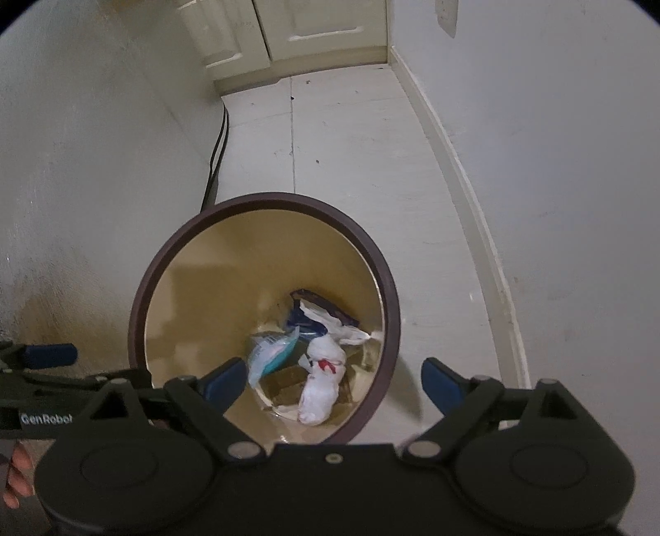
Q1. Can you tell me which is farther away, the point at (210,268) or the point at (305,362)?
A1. The point at (305,362).

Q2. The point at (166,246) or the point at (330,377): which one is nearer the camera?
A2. The point at (166,246).

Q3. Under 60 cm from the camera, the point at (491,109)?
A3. Yes.

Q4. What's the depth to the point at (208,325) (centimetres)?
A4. Approximately 36.3 cm.

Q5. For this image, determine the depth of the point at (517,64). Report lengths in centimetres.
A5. Approximately 24.9 cm.

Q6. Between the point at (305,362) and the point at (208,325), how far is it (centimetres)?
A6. Approximately 14.6 cm.

